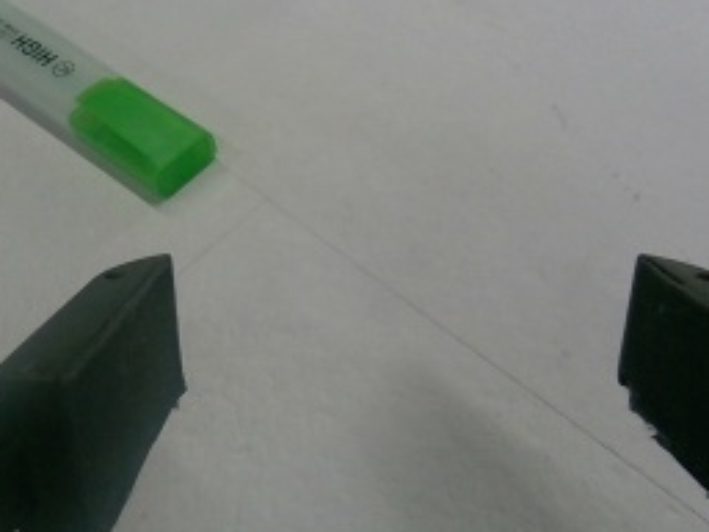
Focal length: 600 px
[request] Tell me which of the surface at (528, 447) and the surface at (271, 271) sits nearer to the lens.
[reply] surface at (528, 447)
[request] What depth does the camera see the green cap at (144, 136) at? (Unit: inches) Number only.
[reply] 7
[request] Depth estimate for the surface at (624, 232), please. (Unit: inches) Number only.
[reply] 7
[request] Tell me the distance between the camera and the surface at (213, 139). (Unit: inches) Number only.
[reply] 7
